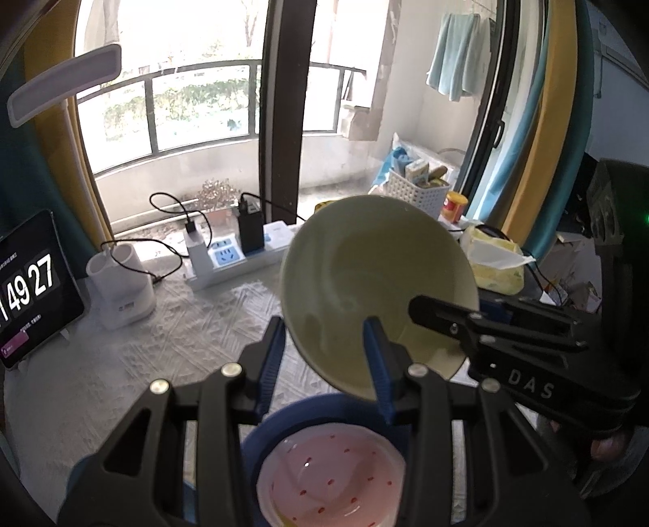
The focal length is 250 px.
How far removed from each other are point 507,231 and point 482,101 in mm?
542

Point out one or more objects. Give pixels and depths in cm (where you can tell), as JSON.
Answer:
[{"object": "blue plate", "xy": [260, 438], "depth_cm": 14.5}, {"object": "power strip", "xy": [239, 259], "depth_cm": 35.5}, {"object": "white holder", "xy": [122, 287], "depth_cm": 27.1}, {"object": "pink bowl", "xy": [331, 478]}]

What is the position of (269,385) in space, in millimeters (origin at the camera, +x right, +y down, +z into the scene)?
(-19, 46, 83)

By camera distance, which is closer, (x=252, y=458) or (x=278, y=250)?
(x=252, y=458)

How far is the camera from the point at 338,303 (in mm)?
171

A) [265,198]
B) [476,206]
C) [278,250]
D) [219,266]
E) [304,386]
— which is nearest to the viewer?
[304,386]

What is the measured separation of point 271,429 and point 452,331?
5.62 inches

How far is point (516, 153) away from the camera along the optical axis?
0.735 meters

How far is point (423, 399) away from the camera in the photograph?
6.3 centimetres

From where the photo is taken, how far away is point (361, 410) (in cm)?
17.4

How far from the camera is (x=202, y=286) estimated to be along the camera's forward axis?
33.4cm

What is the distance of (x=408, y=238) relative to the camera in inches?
6.59

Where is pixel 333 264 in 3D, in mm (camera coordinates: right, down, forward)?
(7, 1, 171)

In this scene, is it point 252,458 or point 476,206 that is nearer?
point 252,458

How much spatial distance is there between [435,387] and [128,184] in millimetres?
662

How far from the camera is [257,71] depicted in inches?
15.65

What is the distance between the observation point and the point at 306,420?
168 mm

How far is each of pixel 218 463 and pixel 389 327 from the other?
5.91 inches
